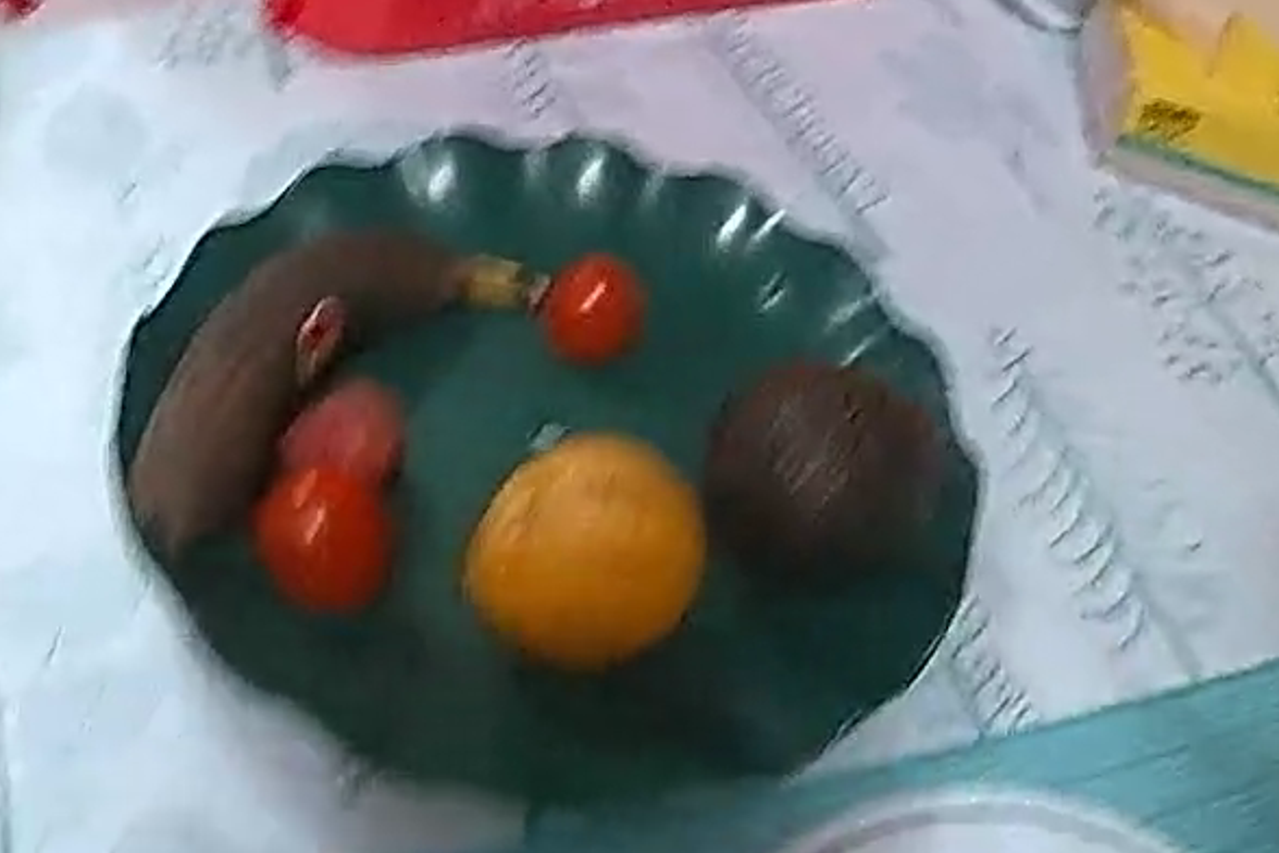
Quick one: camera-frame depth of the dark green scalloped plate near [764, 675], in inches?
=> 13.4
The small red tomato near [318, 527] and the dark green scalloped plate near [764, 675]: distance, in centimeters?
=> 12.1
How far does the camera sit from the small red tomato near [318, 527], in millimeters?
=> 329
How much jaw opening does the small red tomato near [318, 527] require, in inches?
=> 1.3
